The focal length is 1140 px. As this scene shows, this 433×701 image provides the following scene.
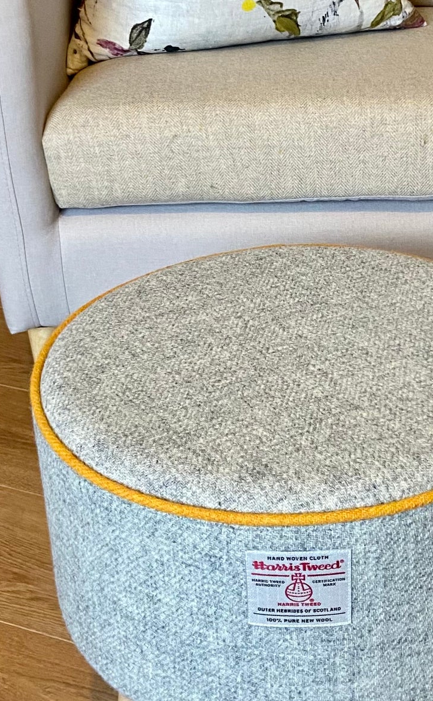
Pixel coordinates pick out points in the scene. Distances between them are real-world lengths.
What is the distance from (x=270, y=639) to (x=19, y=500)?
2.33 ft

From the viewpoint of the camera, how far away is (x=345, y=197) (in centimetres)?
135

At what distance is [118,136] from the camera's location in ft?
4.34

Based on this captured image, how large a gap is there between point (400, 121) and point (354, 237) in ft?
0.52

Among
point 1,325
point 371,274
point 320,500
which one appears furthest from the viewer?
point 1,325

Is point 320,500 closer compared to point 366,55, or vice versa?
point 320,500

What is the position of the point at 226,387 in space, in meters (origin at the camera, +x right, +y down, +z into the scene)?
(0.01, 0.03, 0.85)

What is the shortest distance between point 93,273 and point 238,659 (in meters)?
0.71

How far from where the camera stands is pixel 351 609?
78 centimetres

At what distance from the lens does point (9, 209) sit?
4.49 feet

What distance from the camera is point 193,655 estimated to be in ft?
2.69

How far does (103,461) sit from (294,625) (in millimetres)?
175

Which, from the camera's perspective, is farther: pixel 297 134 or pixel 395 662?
pixel 297 134

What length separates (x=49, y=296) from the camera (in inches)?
56.5

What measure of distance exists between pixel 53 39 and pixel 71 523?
76cm

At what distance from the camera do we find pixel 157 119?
1.31 meters

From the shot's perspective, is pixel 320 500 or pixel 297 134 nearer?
pixel 320 500

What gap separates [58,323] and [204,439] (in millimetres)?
702

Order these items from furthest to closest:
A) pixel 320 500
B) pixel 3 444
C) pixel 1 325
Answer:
pixel 1 325 → pixel 3 444 → pixel 320 500

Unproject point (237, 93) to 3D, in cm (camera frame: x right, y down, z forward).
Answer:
(2, -30, 133)

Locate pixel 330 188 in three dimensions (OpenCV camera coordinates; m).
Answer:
(0.14, -0.19, 1.33)

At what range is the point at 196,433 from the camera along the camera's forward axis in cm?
81

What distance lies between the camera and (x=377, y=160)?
131 centimetres
